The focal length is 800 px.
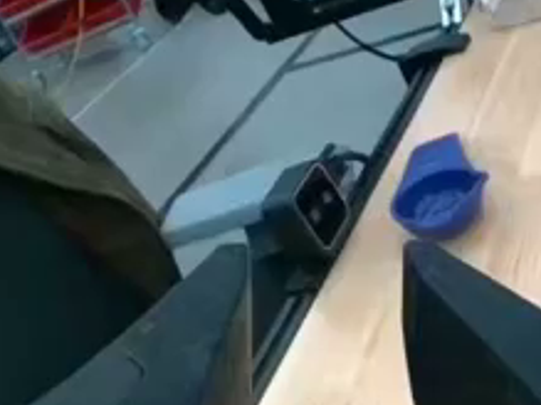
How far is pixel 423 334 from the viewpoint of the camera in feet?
0.320

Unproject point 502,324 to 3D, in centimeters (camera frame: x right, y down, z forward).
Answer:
(2.3, 1.2, 8.2)

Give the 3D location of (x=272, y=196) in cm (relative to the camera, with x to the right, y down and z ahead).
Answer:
(0.1, -0.4, 49.0)

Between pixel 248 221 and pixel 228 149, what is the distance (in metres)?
2.522

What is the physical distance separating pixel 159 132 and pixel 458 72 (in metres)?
3.057

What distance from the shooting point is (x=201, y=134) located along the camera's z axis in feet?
10.859

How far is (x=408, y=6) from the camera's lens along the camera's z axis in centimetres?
87.4

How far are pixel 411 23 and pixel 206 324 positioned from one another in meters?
0.838

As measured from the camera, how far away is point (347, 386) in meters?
0.405

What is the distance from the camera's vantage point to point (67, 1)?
4.692m

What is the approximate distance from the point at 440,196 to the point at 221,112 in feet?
9.814

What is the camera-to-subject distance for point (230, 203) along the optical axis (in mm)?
531

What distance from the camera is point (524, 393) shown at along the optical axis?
0.072 m

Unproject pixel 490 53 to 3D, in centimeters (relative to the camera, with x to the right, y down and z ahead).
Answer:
(17.3, -11.9, 63.3)

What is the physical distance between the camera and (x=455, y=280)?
0.309 feet

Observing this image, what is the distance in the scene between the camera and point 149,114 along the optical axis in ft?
12.894
